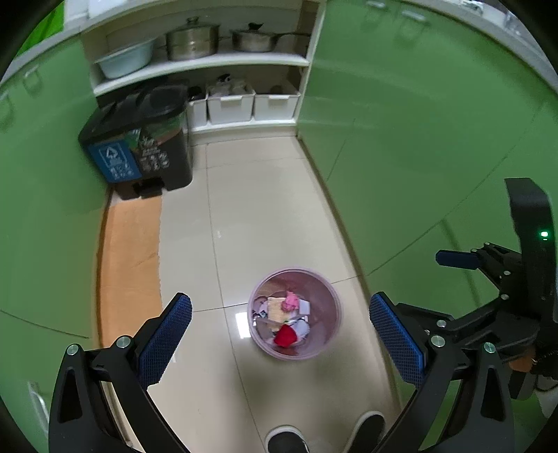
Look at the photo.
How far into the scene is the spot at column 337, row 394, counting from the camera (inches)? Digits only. 20.3
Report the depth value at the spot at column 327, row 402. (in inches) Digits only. 19.8
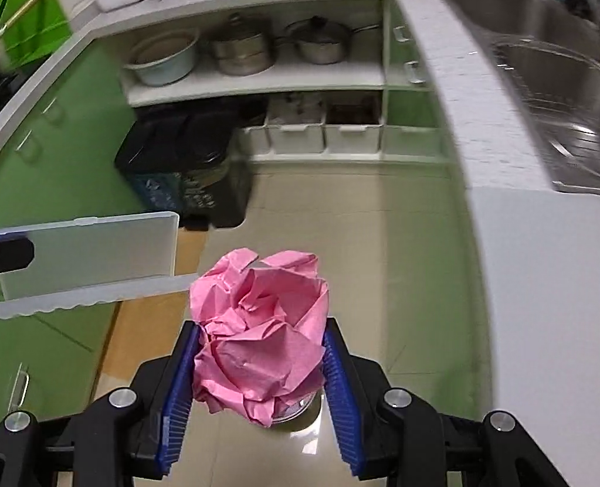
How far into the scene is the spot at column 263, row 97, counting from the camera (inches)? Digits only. 54.1
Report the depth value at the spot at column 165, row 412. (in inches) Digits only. 2.9
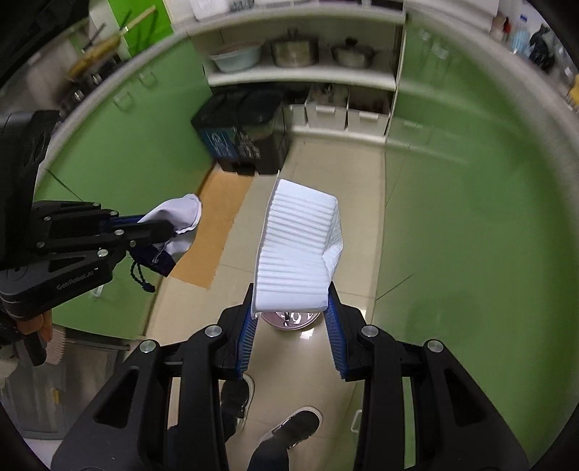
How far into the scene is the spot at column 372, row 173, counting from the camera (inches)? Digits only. 40.8
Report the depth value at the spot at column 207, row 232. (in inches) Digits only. 39.8
